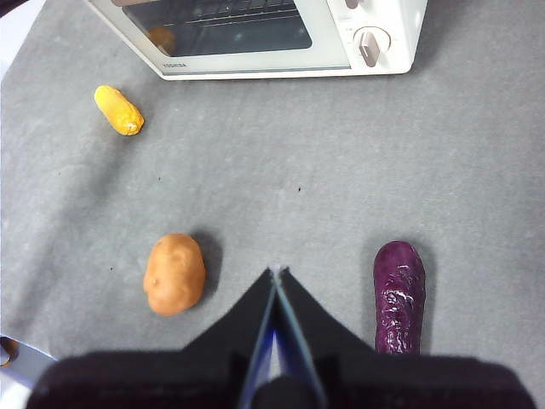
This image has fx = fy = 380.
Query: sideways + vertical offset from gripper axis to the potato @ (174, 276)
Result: left by 10.9 centimetres, then down by 14.5 centimetres
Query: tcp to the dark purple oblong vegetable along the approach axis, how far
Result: ~16.3 centimetres
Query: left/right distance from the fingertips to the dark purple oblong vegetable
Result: right by 10.2 centimetres
